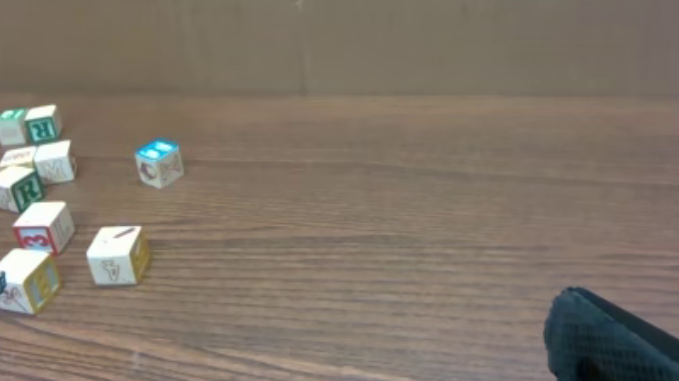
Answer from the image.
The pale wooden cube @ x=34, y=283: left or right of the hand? Left
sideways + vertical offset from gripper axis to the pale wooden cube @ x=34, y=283 167 mm left, 185 mm down
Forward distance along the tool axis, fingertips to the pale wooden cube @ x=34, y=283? Roughly 213 mm
